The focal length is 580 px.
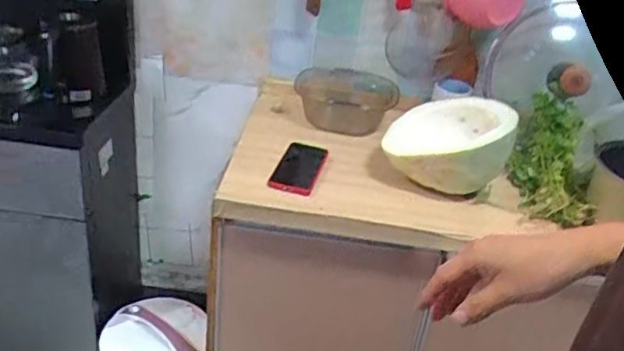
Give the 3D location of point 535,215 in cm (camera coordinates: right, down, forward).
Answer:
(38.5, 6.9, 100.6)

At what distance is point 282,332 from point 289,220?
1.194ft

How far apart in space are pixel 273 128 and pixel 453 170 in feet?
1.218

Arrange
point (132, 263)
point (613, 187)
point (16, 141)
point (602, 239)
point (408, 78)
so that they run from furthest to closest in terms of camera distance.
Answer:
point (132, 263)
point (408, 78)
point (16, 141)
point (613, 187)
point (602, 239)

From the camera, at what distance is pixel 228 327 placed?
1.175m

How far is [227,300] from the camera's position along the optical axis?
45.07 inches

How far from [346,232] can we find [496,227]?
0.904 feet

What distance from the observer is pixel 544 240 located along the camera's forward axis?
457mm

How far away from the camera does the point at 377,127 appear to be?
4.151ft

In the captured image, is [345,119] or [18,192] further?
[345,119]

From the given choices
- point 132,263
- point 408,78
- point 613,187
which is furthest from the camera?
point 132,263

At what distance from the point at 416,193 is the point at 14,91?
891 millimetres

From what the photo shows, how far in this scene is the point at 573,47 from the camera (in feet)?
4.136

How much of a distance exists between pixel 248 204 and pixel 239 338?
383mm

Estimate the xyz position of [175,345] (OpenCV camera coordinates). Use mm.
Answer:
(-302, 376, 1289)

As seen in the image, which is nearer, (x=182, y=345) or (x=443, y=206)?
(x=443, y=206)

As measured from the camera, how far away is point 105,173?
4.218ft

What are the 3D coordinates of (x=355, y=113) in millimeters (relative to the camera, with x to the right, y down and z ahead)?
(102, -146, 1377)

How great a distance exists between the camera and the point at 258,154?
1070 mm

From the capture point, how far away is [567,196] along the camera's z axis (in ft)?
3.304

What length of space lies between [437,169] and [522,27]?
0.468 m

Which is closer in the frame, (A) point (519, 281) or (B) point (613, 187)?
(A) point (519, 281)

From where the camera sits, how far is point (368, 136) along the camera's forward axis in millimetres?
1251
